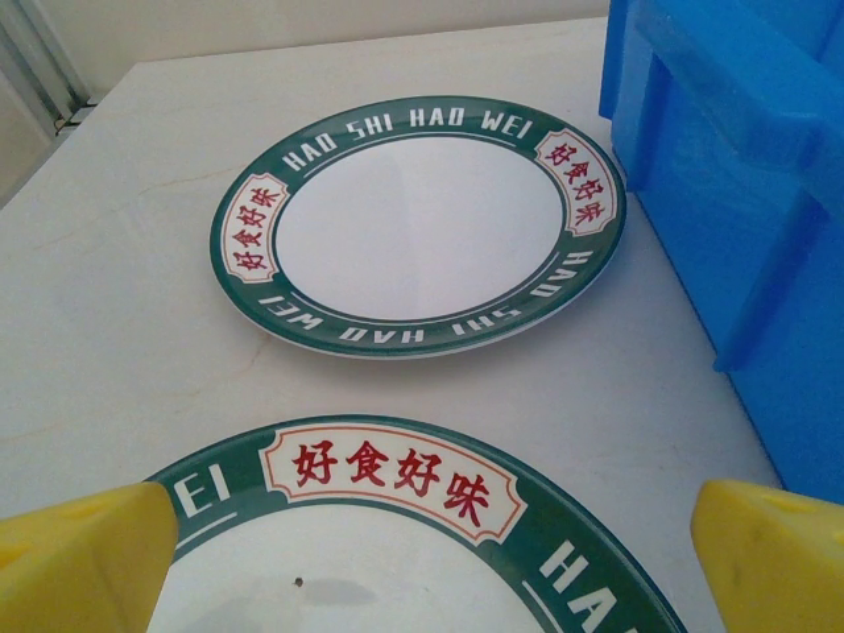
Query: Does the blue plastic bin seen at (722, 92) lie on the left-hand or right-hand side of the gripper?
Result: right
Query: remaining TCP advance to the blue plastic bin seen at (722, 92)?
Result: approximately 6.1 centimeters
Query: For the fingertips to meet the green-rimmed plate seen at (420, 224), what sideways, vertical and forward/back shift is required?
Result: 0.4 centimeters left, 0.5 centimeters up, 16.7 centimeters forward
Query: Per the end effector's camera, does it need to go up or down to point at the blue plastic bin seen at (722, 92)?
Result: up
